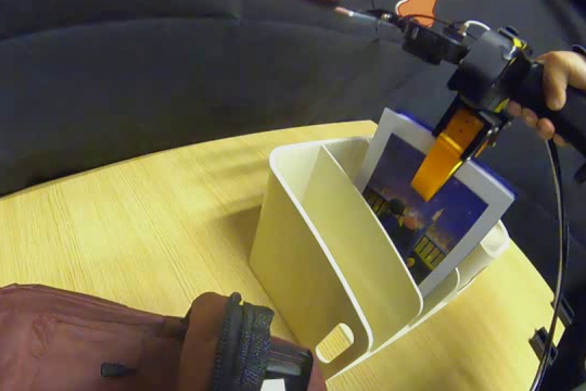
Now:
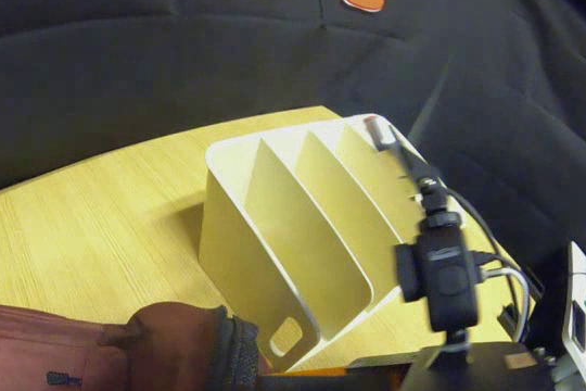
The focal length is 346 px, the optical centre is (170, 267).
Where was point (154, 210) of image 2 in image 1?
[206, 211]
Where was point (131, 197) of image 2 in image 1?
[183, 197]
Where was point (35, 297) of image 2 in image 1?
[84, 287]
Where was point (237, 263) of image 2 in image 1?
[291, 267]
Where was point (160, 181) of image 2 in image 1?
[212, 184]
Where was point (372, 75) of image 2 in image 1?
[419, 92]
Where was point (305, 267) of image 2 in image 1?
[358, 275]
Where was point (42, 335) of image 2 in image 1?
[98, 323]
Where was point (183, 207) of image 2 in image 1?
[235, 211]
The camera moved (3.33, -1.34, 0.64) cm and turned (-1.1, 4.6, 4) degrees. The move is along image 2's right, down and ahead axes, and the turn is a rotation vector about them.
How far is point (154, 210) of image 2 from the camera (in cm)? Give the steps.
Match in image 1: (206, 211)
Lens distortion: too large to triangulate
Depth by eye ≈ 54.6 cm
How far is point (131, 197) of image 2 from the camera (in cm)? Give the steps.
Match in image 1: (183, 197)
Lens distortion: too large to triangulate
Depth by eye ≈ 56.1 cm
